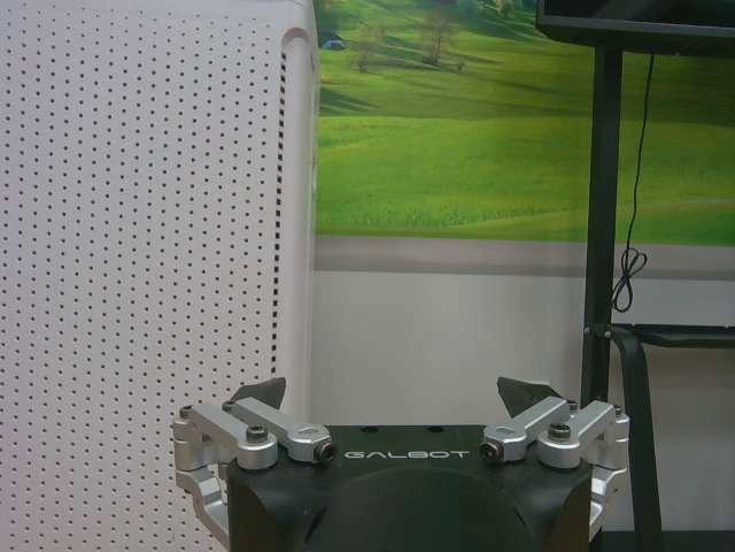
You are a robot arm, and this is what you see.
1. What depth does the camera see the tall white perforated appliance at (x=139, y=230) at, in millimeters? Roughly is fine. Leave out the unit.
547
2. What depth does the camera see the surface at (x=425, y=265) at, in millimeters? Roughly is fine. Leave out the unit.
1077
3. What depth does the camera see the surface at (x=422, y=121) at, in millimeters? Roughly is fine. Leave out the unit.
1067
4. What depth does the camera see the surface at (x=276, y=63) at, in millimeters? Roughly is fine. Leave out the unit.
558
